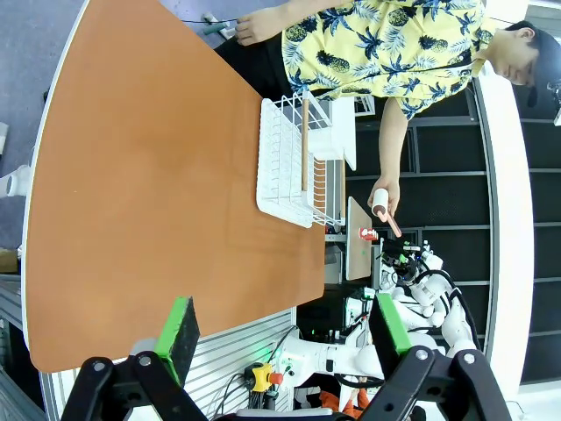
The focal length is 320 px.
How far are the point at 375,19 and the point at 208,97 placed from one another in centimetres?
50.8

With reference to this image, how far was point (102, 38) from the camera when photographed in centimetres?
35.8

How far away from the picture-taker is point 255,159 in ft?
2.544

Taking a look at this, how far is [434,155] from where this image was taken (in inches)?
128.39

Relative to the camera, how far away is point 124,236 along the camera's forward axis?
41.3cm

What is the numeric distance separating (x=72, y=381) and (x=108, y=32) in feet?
1.779

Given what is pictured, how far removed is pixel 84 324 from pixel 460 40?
104.0cm

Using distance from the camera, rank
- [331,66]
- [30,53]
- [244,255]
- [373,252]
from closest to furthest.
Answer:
[244,255], [331,66], [30,53], [373,252]

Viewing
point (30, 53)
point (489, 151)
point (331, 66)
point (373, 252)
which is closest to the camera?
point (331, 66)

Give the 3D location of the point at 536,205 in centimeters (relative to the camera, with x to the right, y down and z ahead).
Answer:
(280.0, -10.4, 267.9)

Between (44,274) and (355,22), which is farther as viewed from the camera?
(355,22)

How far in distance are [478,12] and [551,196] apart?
3.183m

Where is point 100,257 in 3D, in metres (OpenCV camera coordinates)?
(-0.238, 0.056, 0.373)

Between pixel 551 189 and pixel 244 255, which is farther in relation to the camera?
pixel 551 189

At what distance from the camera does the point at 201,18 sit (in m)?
1.771

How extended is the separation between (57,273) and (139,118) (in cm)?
25.9

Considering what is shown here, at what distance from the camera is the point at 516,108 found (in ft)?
9.279

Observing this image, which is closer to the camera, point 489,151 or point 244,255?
point 244,255

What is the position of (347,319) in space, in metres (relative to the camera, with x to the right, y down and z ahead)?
(0.422, 0.655, 1.893)

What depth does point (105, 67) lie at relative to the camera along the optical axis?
372mm

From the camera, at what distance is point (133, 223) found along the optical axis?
0.431 metres

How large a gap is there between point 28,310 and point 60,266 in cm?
7.1

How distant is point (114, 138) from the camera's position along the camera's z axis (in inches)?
15.63
